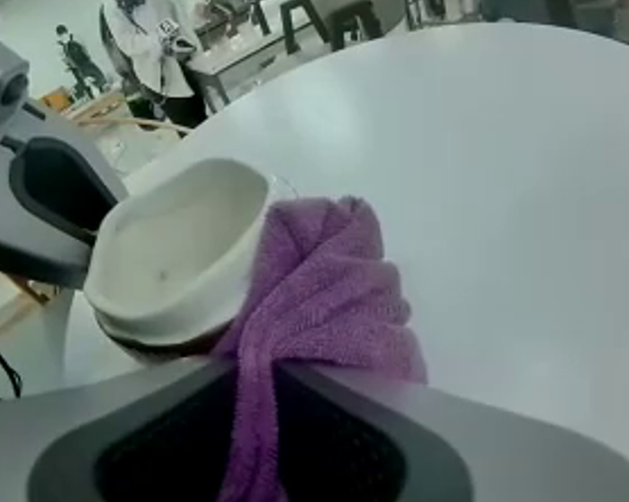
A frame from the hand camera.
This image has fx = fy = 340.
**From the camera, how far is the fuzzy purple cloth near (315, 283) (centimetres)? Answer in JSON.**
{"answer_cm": 11.4}

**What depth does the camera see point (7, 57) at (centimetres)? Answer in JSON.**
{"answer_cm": 10.1}

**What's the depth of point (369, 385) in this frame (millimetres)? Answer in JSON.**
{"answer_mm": 93}

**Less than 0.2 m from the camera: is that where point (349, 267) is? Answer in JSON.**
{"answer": true}

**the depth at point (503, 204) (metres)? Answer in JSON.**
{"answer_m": 0.186}

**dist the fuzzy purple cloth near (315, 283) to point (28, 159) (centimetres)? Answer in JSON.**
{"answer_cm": 16.4}

